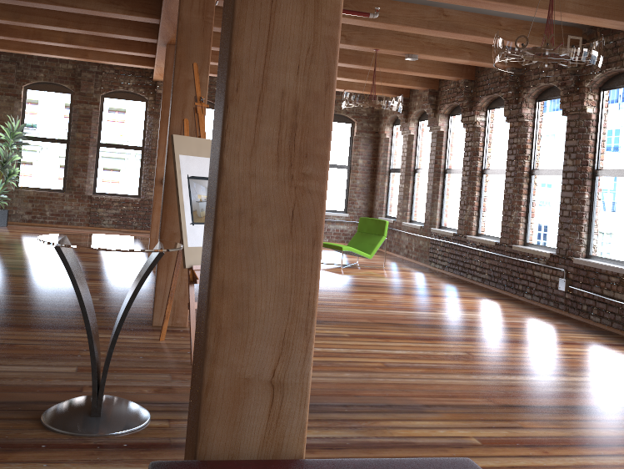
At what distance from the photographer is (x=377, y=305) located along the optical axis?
8353 millimetres

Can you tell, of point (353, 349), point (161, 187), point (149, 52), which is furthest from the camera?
point (149, 52)

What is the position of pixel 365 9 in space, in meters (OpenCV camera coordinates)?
(0.58, -2.46, 7.92)

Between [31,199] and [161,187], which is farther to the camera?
[31,199]

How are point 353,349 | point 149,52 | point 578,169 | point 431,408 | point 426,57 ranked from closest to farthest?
point 431,408 → point 353,349 → point 578,169 → point 426,57 → point 149,52

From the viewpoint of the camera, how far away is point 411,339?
661 cm

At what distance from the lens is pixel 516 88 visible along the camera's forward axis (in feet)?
32.8

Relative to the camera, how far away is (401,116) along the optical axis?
47.3 feet

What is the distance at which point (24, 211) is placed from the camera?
578 inches

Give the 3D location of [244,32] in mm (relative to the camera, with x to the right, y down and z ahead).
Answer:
(-174, -519, 1876)

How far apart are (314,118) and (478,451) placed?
2562 millimetres

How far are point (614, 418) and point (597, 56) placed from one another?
2456 millimetres

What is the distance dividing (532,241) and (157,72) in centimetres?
749

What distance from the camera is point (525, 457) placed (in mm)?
3842

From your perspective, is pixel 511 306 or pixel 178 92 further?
pixel 511 306

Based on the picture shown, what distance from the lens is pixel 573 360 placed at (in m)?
6.28

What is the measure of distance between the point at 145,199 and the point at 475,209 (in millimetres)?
7022

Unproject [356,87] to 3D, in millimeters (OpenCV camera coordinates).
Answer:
(864, -2824, 13997)

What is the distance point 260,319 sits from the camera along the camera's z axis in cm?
195

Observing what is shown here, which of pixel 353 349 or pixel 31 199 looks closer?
pixel 353 349

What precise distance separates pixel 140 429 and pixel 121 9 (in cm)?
631

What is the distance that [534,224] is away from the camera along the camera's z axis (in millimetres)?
9854

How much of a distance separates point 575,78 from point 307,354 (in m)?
7.60
